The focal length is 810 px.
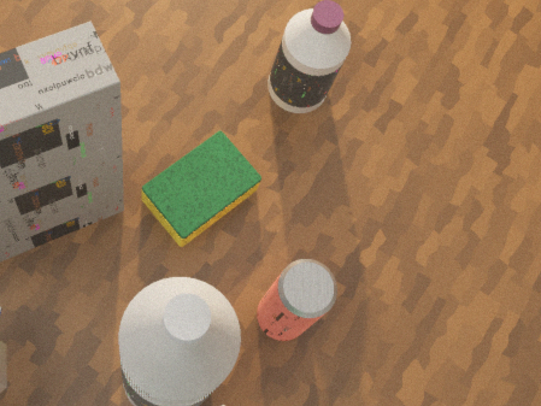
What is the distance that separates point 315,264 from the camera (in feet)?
2.37

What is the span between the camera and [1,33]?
0.89m

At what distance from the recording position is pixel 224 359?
1.862ft

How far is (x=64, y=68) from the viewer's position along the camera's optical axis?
56.5cm

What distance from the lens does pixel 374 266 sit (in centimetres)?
87.2

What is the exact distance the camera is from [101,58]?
0.57m

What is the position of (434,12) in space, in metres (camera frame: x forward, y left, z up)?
(0.987, -0.196, 0.228)

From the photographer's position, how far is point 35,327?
79.4 cm

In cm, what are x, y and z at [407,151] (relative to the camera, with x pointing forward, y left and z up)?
(92.2, -15.3, 5.8)

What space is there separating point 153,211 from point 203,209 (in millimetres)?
55

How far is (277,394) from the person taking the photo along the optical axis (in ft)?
2.67

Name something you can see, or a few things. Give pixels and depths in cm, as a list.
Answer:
- can (297,299): 70.8 cm
- bottle (176,346): 52.8 cm
- sponge (200,188): 82.9 cm
